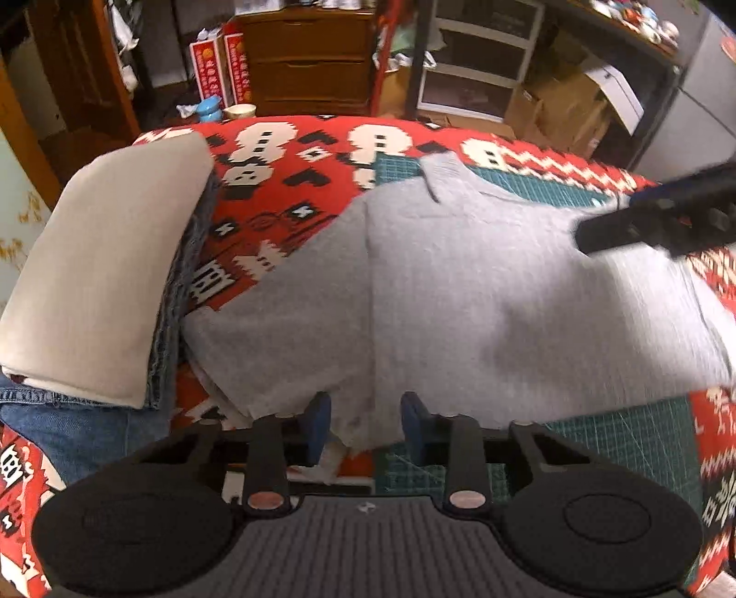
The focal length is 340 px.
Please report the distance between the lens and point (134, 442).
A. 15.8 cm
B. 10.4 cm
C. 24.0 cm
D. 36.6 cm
A
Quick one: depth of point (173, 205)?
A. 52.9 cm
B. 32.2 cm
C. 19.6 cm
C
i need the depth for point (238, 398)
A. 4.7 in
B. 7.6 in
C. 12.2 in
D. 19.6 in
B
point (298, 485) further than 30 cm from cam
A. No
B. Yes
A
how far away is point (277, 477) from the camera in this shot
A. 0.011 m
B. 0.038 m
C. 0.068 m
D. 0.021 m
C
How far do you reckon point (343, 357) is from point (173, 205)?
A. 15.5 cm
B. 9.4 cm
A
